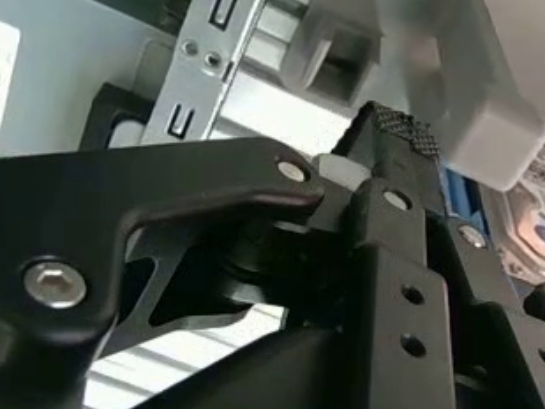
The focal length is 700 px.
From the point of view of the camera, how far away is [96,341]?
0.073 metres

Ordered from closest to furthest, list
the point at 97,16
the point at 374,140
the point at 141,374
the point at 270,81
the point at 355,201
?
the point at 355,201 → the point at 374,140 → the point at 97,16 → the point at 270,81 → the point at 141,374

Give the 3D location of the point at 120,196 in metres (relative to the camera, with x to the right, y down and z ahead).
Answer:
(-0.019, -0.001, 0.091)

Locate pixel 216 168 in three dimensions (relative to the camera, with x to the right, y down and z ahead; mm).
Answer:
(-8, -5, 105)

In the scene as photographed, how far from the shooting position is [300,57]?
0.356 m

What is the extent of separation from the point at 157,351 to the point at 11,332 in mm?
455

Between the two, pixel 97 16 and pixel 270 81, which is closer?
pixel 97 16

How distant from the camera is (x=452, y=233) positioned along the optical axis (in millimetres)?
122

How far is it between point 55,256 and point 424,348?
4.3 cm

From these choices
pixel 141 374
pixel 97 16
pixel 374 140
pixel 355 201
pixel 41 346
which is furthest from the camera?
pixel 141 374

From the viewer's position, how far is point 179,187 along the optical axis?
0.097 meters

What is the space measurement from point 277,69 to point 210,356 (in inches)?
8.93

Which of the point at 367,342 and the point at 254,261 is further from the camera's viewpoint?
the point at 254,261

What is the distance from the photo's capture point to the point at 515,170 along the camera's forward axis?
232 millimetres

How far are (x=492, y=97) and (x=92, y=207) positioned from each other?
168mm

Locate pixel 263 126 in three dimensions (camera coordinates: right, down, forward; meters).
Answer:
(-0.004, -0.045, 0.400)

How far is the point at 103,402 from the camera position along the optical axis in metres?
0.545

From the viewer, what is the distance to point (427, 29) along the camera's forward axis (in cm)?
34.9

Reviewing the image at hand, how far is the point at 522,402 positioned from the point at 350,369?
0.023 metres

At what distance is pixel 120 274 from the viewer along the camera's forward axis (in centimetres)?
8.0

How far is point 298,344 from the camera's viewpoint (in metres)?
0.087

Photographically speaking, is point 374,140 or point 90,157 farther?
point 374,140

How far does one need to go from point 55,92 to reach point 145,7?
3.9cm
